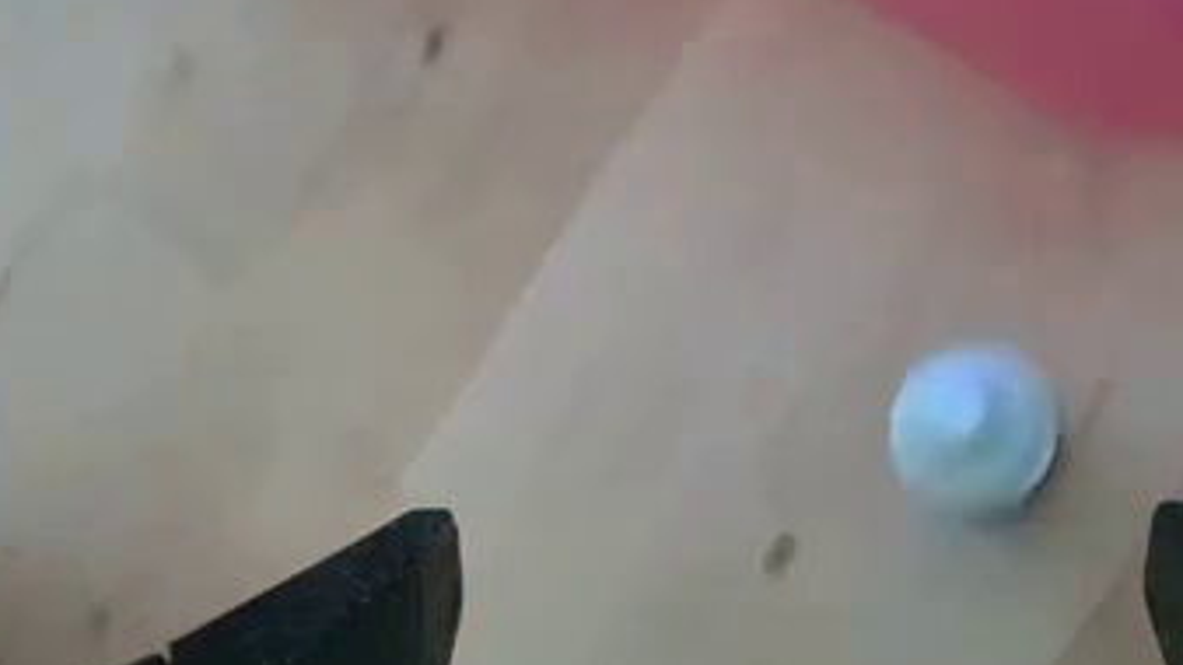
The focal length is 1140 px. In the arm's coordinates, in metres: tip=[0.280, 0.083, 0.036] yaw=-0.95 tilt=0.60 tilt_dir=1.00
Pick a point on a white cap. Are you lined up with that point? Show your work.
White cap: pixel (971, 435)
Where the gripper would land if it went straight down: (854, 557)
Error right in the picture ≈ 0.016 m
Error up in the picture ≈ 0.011 m
Picture right, in the arm's axes = (cos(yaw), sin(yaw)) = (cos(-0.95), sin(-0.95)) = (0.582, -0.813)
Picture up, in the arm's axes = (-sin(yaw), cos(yaw)) = (0.813, 0.582)
Move = error right * picture right + error up * picture up = 0.016 * (0.582, -0.813) + 0.011 * (0.813, 0.582) = (0.018, -0.007) m
Target = tip + move = (0.280, 0.083) + (0.018, -0.007) = (0.298, 0.076) m
Length of the move = sqrt(0.018^2 + (-0.007)^2) = 0.019 m
Lined up (within 0.02 m)? 0.019 < 0.02, so yes
